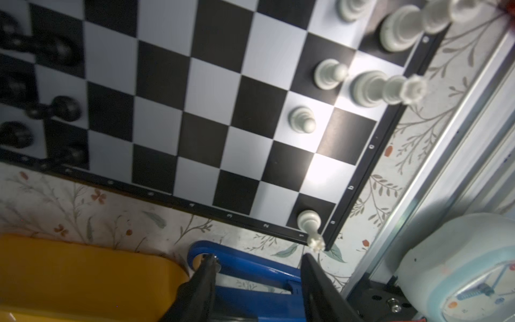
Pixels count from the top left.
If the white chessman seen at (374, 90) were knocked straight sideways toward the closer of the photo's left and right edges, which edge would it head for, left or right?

right

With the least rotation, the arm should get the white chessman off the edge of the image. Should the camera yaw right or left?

left

